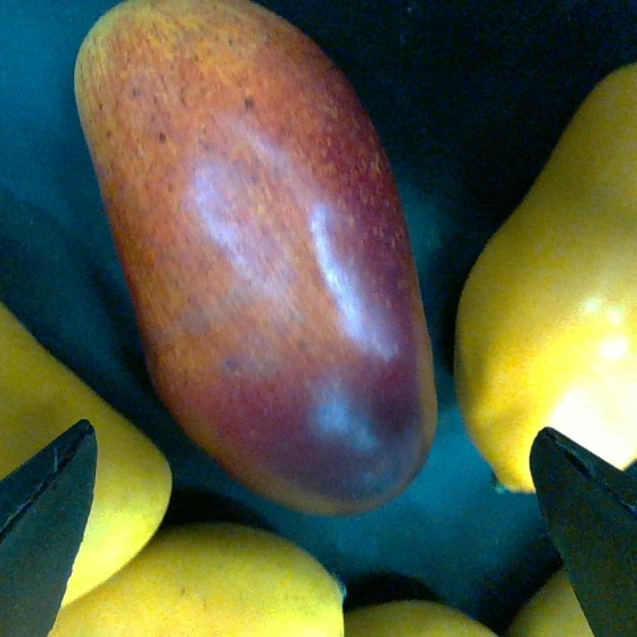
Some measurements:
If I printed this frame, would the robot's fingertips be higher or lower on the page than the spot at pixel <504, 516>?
higher
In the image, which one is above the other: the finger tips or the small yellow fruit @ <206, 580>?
the finger tips
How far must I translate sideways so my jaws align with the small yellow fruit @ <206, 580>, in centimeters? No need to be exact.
left by 2cm
